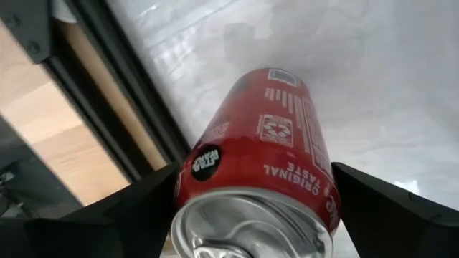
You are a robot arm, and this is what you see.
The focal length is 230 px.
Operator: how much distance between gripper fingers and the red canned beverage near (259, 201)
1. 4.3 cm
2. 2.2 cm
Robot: 1. 4.3 cm
